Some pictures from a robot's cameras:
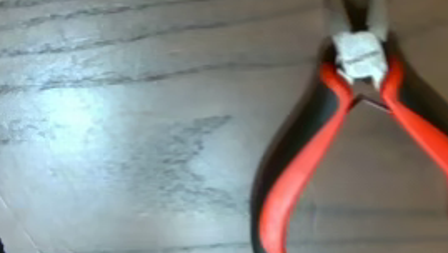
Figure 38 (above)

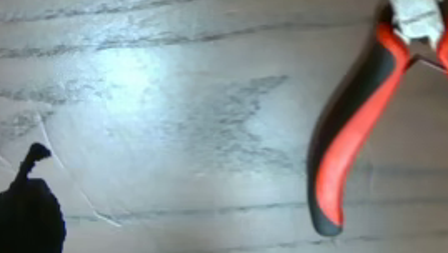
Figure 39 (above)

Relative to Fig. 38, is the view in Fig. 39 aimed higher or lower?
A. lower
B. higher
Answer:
A
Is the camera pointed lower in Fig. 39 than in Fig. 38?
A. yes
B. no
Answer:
A
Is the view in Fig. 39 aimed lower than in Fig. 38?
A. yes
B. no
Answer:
A
